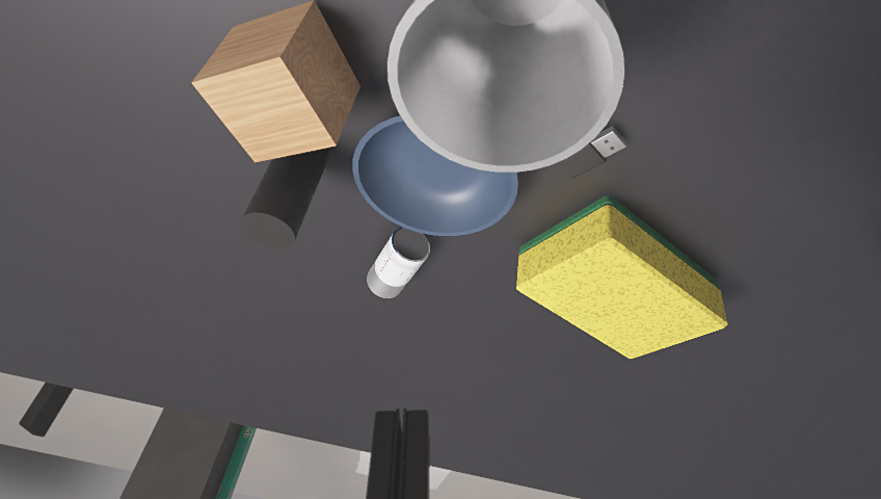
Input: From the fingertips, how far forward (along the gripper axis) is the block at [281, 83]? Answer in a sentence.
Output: Measured along the approach axis, the fingertips are short of the block at [281, 83] by 0.142 m.
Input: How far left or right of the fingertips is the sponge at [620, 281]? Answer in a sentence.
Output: The sideways correction needed to align the end effector with the sponge at [620, 281] is 0.109 m right.
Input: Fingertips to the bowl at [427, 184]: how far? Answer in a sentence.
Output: The bowl at [427, 184] lies roughly 0.204 m from the fingertips.
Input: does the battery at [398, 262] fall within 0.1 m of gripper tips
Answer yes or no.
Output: No.
